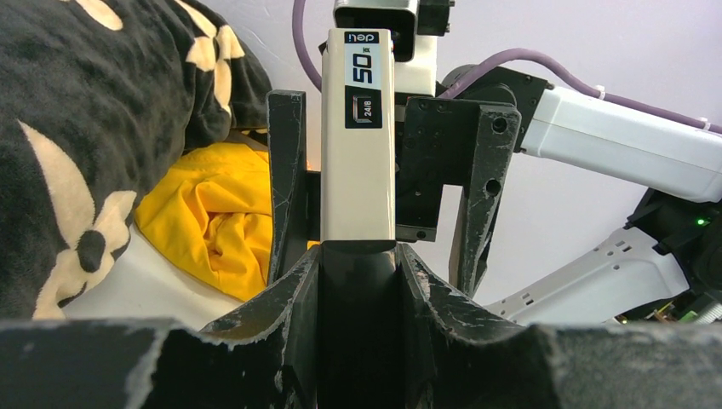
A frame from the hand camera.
<question>what depth is the black-and-white label at <363, 81> at
Answer in inches. Roughly is fine. Write numbers in words.</question>
<answer>five inches</answer>
<question>what depth is the cream stapler at <358, 170> at
Answer in inches. Roughly is fine. Write numbers in words.</question>
<answer>five inches</answer>
<question>what depth is point <295, 239> at
Answer in inches. Roughly is fine. Write numbers in words.</question>
<answer>eight inches</answer>
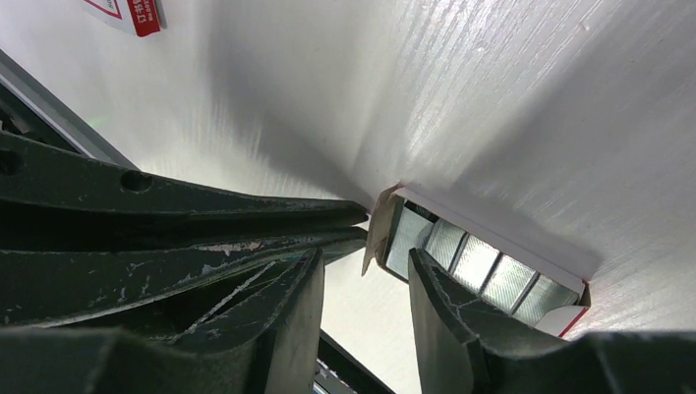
<question>what depth is the staple box at <384, 241> at
Answer in inches. Roughly is fine. Write numbers in words.</question>
<answer>six inches</answer>
<question>what depth is point <62, 78> at
Answer in inches. Roughly is fine. Write numbers in words.</question>
<answer>eleven inches</answer>
<question>what depth is point <74, 57> at
Answer in inches. Roughly is fine. Write numbers in words.</question>
<answer>ten inches</answer>
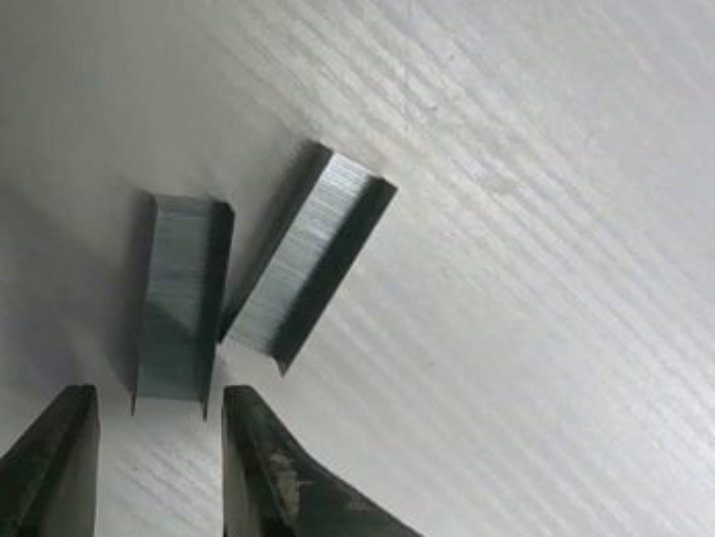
<question>what depth is point <281, 156> at
Answer in inches. Roughly is fine. Write numbers in words.</question>
<answer>six inches</answer>
<question>what depth is point <375, 425> at
Answer in inches. Roughly is fine. Write numbers in words.</question>
<answer>six inches</answer>
<question>what depth is point <343, 39> at
Answer in inches. Roughly is fine. Write numbers in words.</question>
<answer>six inches</answer>
